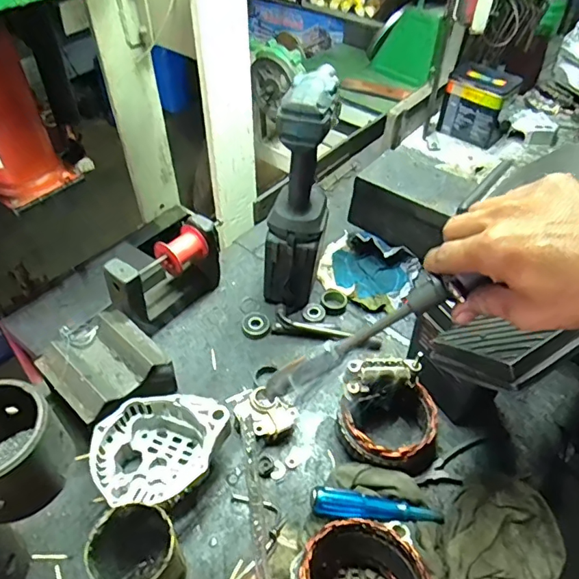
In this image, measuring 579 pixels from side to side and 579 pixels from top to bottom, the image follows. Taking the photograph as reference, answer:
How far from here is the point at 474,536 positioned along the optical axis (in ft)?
1.71

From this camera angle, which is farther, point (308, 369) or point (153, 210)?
point (153, 210)

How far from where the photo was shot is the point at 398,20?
137.6 cm

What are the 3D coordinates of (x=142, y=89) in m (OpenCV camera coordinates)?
(-0.327, -0.443, 1.082)

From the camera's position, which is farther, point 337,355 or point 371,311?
point 371,311

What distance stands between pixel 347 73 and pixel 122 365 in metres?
1.29

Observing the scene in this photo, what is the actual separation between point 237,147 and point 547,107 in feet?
2.62

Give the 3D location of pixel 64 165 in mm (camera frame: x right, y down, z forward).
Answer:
(-374, -205, 811)

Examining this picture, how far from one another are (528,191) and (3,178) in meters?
0.76

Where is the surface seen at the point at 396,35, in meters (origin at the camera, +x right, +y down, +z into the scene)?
(0.309, -0.733, 1.409)

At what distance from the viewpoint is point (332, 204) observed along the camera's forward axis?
3.216ft

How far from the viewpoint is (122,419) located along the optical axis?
583mm

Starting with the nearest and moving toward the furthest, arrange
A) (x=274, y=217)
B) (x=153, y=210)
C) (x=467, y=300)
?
(x=467, y=300) → (x=274, y=217) → (x=153, y=210)

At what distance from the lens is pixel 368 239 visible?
81.2 cm

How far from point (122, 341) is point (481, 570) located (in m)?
0.47

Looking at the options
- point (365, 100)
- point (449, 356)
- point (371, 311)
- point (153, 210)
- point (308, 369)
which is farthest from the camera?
point (365, 100)

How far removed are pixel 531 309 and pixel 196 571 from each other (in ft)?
1.44

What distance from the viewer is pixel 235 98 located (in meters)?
0.90

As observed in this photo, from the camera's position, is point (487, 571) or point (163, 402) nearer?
point (487, 571)

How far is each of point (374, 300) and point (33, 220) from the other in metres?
1.84

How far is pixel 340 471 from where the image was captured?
0.57 meters

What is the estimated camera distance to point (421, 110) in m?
1.07

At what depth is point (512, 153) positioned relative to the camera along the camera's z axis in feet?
3.52
